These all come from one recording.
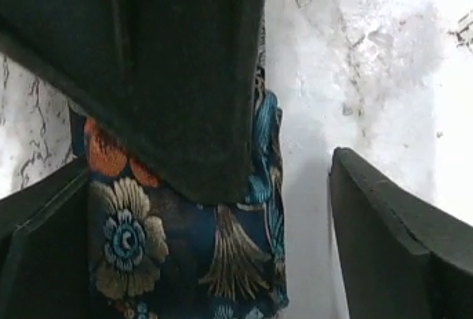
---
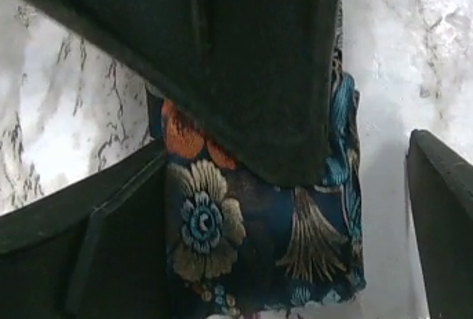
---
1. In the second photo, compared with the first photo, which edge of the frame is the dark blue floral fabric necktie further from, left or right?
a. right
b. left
b
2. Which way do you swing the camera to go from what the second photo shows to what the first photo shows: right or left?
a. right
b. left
a
